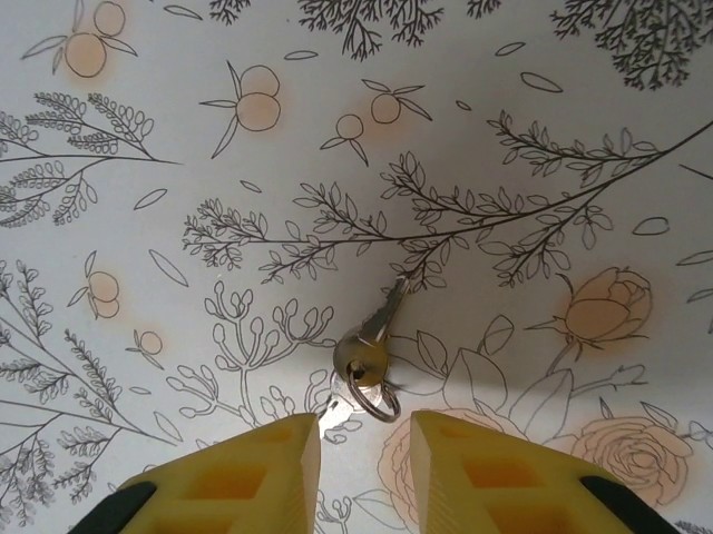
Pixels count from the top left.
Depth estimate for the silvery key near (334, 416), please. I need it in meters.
It's 0.114 m away.
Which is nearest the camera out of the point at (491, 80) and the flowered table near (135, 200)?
The closer one is the point at (491, 80).
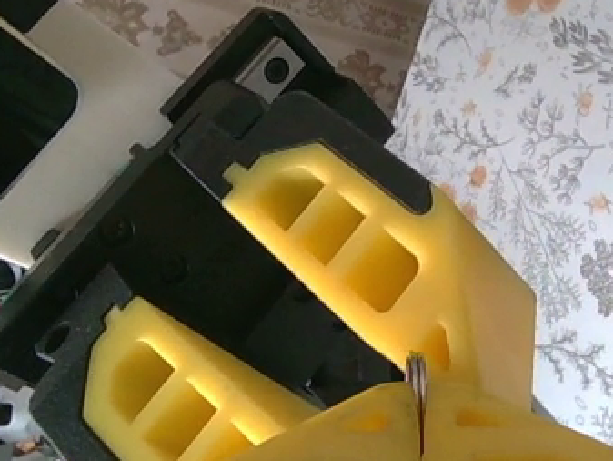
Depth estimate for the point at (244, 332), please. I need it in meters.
It's 0.168 m away.
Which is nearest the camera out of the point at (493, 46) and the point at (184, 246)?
The closer one is the point at (184, 246).
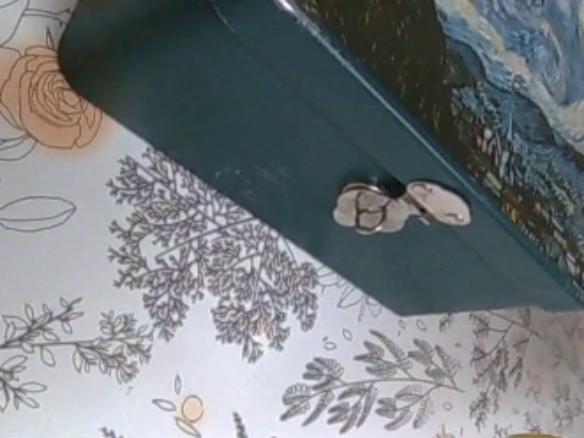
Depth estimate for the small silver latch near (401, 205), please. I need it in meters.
It's 0.190 m away.
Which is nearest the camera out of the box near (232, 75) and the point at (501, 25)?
The closer one is the box near (232, 75).
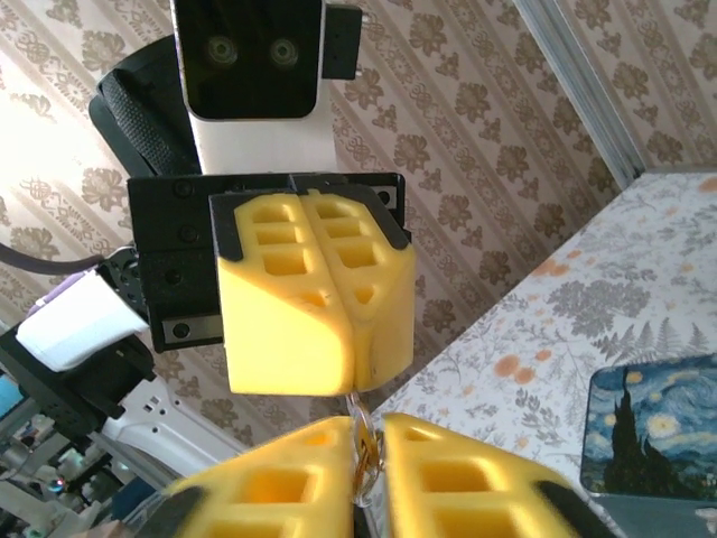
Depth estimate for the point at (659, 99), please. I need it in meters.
It's 0.693 m away.
